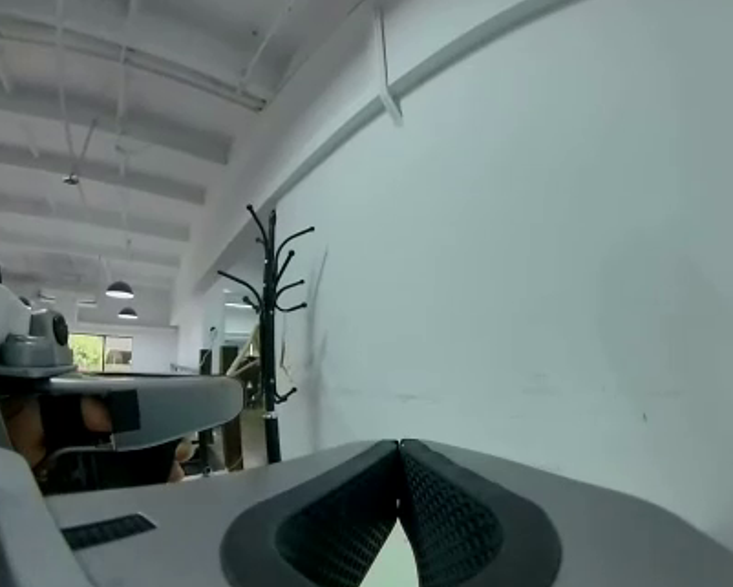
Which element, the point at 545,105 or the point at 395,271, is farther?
the point at 395,271

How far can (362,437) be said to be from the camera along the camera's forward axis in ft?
2.901

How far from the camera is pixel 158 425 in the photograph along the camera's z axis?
0.114m

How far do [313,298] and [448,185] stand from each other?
29.56 inches

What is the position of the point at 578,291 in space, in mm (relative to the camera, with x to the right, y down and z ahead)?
(435, -8, 474)

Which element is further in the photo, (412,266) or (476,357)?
(412,266)

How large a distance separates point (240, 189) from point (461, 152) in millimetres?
2346

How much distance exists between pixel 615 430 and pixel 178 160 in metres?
4.963

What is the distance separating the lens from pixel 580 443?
41.6 centimetres

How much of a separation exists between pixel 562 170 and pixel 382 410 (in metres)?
0.836

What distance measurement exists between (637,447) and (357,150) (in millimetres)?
1352

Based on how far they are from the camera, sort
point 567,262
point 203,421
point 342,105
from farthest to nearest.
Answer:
point 342,105
point 567,262
point 203,421

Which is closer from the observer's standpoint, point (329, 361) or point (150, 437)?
point (150, 437)

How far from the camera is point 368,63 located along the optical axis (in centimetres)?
113.4

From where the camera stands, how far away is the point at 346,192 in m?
1.160

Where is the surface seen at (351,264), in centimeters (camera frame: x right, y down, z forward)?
(-5.7, -11.2, 105.5)

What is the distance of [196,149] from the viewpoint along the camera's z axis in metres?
3.210

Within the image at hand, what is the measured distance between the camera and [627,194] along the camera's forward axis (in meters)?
0.409

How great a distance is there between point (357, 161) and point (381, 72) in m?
0.409

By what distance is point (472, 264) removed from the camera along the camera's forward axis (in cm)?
67.4

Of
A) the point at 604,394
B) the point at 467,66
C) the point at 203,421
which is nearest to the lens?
the point at 203,421

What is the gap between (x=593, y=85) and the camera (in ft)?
1.513

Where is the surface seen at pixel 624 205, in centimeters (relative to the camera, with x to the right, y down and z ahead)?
(51.9, -18.9, 41.4)
